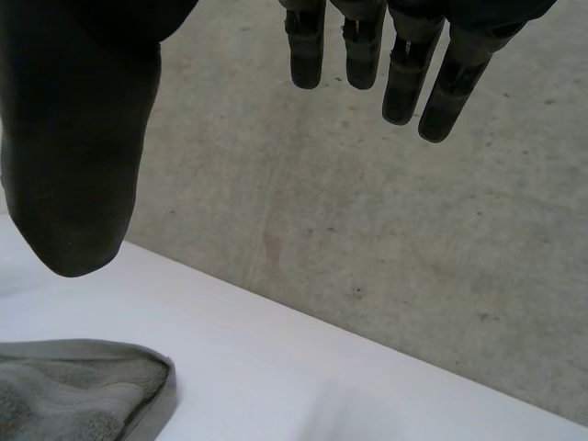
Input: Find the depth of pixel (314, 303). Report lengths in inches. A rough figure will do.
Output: 27 in.
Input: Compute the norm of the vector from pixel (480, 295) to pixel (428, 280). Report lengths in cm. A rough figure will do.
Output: 8 cm.
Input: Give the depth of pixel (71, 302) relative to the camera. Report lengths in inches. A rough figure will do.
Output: 20 in.
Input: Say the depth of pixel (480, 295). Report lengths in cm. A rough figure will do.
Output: 58 cm.
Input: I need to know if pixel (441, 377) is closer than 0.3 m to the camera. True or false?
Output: False.
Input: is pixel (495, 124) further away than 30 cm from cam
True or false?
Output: True.
